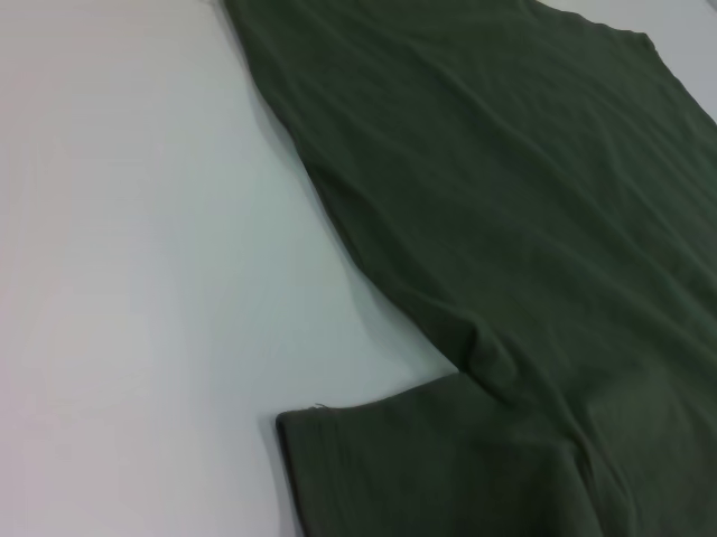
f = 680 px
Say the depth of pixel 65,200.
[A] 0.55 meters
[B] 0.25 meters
[B]

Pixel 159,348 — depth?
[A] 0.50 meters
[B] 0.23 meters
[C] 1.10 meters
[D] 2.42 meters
[B]

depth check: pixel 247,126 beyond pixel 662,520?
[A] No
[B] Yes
[B]

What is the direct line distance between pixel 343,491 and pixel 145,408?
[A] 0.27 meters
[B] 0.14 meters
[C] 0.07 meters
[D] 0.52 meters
[C]

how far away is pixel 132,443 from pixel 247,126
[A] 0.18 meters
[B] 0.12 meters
[A]

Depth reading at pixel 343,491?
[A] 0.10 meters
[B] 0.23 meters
[B]

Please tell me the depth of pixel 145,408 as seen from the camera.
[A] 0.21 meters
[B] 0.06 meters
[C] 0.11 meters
[A]

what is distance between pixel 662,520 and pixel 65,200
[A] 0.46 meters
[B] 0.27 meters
[B]

